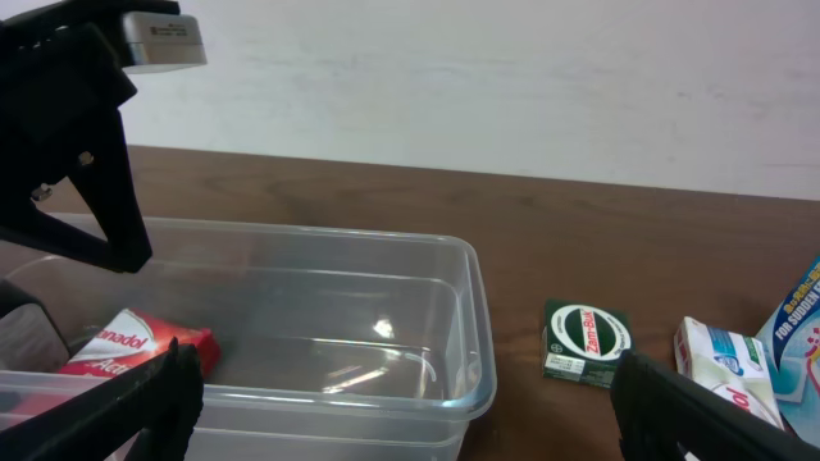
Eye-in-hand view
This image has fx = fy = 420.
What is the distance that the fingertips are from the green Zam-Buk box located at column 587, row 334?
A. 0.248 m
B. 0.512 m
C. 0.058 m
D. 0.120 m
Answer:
A
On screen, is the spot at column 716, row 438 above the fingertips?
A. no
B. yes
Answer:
A
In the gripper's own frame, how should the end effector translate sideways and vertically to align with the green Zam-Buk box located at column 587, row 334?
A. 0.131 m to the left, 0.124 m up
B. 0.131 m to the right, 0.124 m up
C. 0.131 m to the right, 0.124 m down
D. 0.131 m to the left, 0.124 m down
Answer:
C
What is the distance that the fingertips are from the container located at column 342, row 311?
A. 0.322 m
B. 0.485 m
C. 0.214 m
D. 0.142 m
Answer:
C
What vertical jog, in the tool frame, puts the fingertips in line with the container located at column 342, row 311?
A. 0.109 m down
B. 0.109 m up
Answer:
A
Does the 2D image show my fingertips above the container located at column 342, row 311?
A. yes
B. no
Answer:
B
